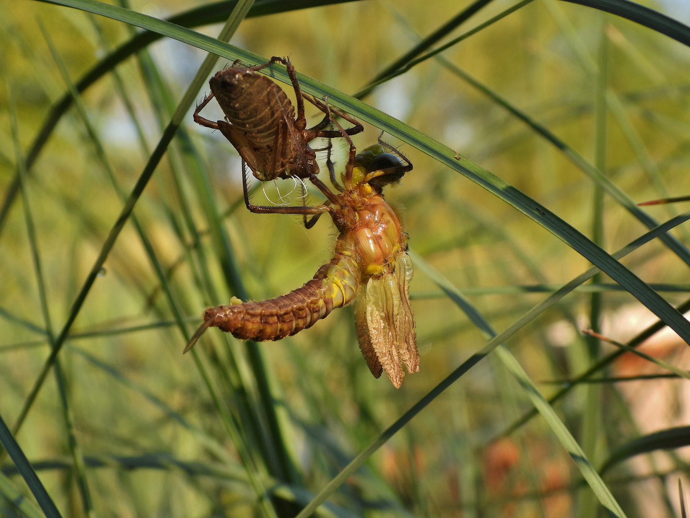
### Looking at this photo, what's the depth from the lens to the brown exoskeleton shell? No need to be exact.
3 in

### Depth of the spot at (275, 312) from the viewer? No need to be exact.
3 in

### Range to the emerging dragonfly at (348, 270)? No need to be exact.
3 in

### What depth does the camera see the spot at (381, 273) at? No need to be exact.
3 in

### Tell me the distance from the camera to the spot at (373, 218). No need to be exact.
3 in

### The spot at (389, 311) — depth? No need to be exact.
3 in

